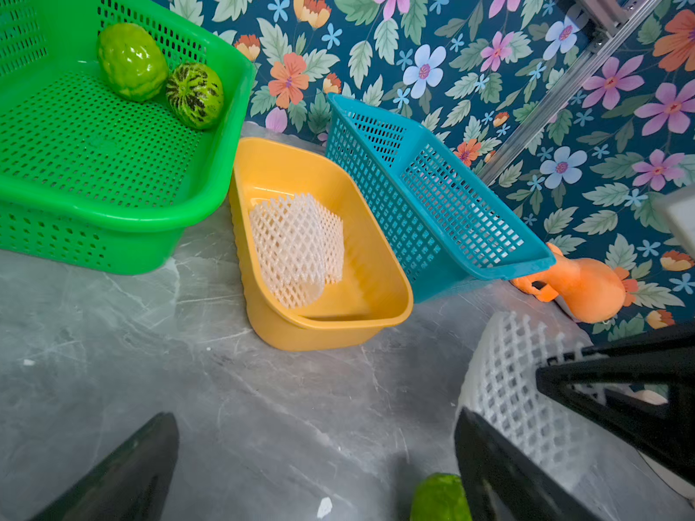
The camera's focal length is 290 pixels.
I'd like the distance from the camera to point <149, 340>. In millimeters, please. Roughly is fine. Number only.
207
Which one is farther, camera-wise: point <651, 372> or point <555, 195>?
point <555, 195>
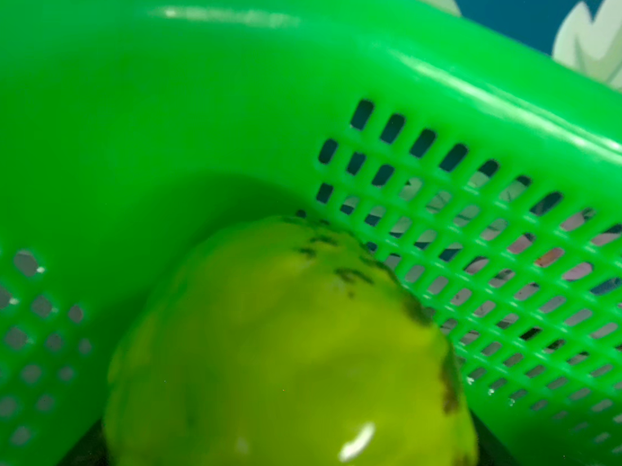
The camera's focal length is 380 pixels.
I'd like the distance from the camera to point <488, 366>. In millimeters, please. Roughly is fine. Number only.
120
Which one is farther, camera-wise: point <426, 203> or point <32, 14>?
point <426, 203>
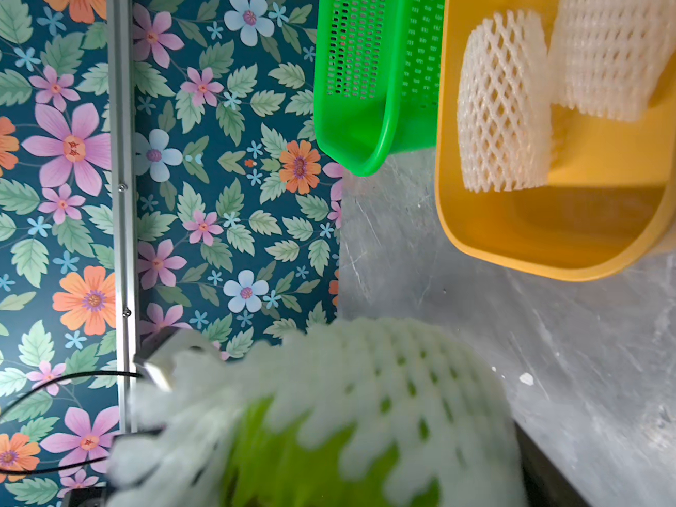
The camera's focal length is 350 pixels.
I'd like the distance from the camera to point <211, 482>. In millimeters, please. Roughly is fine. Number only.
70
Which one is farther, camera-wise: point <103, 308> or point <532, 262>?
point <103, 308>
